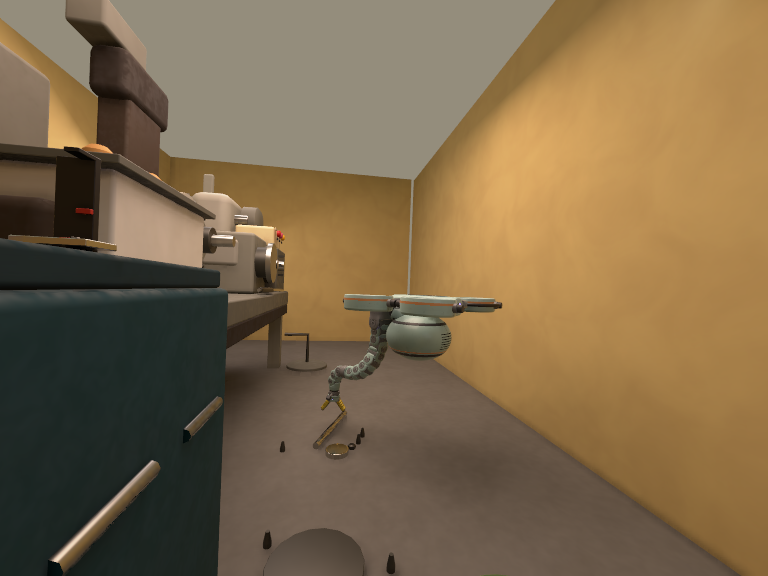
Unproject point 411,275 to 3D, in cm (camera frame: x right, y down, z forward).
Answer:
(45.5, -20.7, 535.2)

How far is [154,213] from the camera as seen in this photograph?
1.274m

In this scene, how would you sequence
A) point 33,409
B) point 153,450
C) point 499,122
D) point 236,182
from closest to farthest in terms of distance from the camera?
point 33,409 → point 153,450 → point 499,122 → point 236,182

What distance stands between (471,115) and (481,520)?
10.825 feet

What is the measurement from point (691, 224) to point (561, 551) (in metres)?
1.256

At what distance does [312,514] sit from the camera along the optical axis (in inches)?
48.27

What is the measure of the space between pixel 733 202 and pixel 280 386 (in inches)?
113.25

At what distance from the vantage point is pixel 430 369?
3545 millimetres

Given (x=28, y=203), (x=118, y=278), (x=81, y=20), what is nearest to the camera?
(x=118, y=278)

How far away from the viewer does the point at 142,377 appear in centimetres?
50.5

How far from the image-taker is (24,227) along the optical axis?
3.017ft

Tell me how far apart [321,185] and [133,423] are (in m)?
5.046

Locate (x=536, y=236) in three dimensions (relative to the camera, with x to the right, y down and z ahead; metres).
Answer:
(0.997, -0.337, 2.114)

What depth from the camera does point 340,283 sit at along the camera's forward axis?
17.062 ft

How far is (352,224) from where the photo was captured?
5.228 m

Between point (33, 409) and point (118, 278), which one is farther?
point (118, 278)

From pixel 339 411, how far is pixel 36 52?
373.1 cm

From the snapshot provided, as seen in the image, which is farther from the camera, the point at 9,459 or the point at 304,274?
the point at 304,274

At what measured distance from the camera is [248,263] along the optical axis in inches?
102.41

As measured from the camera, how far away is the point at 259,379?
293.6 cm

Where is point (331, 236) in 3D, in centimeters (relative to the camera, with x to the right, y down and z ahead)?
(-84.0, -82.4, 517.4)

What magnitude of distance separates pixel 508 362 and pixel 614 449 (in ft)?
3.050

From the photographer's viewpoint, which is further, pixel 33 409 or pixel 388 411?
pixel 388 411
